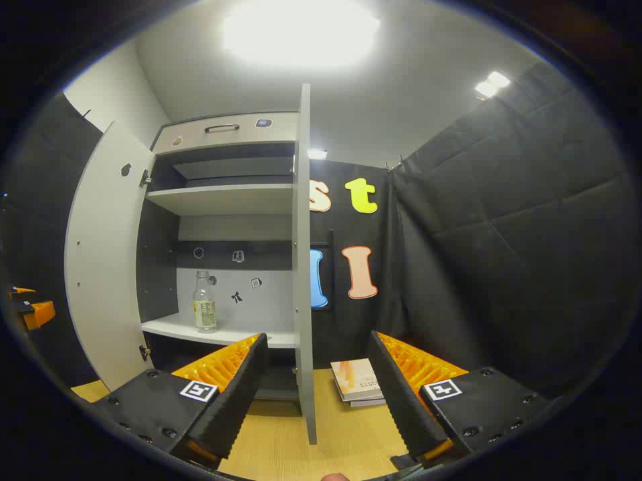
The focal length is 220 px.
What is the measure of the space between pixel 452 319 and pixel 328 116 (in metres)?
2.048

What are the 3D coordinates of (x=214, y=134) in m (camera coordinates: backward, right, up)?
(-0.562, -0.349, 0.400)

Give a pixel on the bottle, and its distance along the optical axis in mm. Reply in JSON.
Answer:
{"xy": [204, 302], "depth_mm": 509}

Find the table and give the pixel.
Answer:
[283,441]

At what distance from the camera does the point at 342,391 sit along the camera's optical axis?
0.542 meters

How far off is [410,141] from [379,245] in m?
1.535

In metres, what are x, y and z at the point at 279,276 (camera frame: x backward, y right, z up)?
(-0.772, -0.155, -0.153)

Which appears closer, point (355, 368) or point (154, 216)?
point (154, 216)

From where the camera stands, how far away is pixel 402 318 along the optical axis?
43.52 inches

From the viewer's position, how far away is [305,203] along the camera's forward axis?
1.057 feet

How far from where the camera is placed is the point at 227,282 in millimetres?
736

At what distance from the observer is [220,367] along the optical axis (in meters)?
0.089

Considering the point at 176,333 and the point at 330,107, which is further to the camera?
the point at 330,107

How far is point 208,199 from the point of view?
0.593m

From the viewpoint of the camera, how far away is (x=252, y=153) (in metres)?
0.648

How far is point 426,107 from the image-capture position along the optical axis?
1498 millimetres

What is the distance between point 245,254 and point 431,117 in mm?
2211

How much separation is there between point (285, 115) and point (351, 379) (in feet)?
3.601

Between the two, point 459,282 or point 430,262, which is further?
point 430,262
